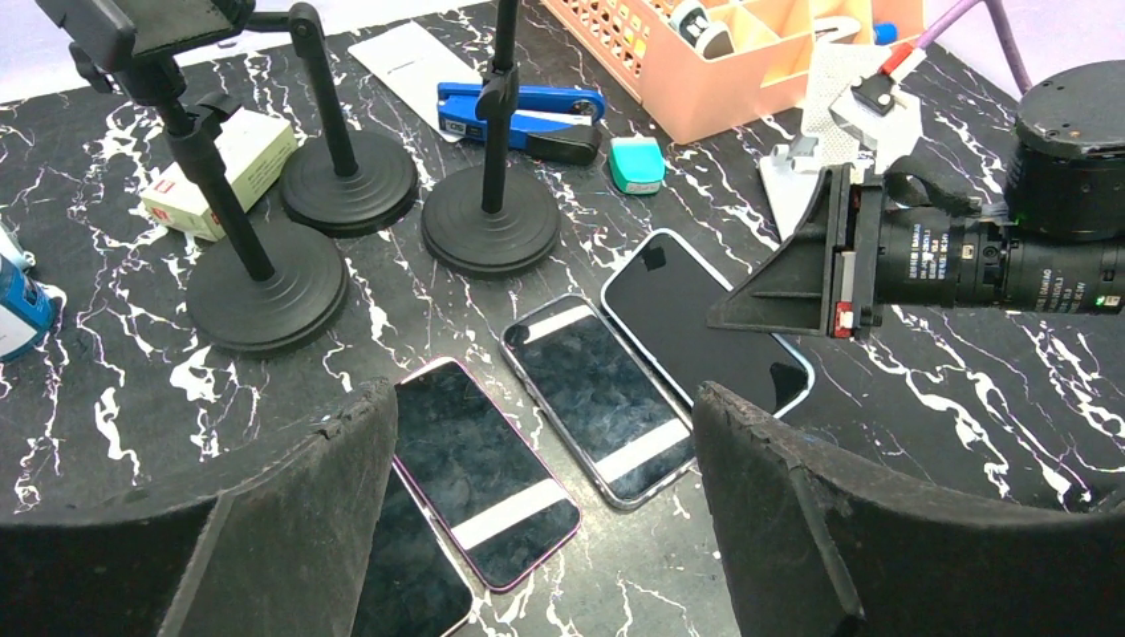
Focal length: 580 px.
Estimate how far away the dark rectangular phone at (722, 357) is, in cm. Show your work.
Real size ≈ 15.6 cm
Opposite edges: (628, 263), (779, 414)
Size in the image = √((779 − 628)² + (414 − 263)²) = 214 px
Distance from the camera = focal length × real size / size in the image = 580 × 15.6 / 214 = 42.3 cm
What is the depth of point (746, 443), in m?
0.109
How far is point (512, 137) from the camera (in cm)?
50.4
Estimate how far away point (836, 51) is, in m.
0.432
